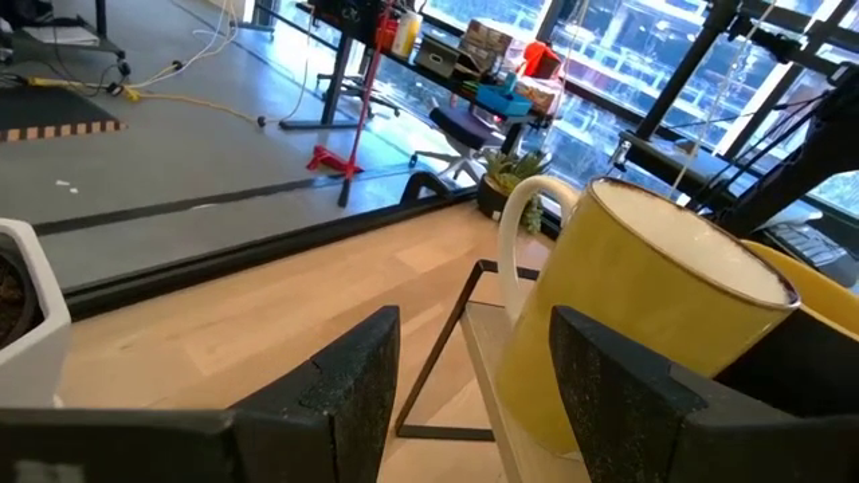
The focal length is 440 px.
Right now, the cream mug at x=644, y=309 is 84 mm from the gripper tips.
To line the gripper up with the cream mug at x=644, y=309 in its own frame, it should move 67 mm right and 21 mm down.
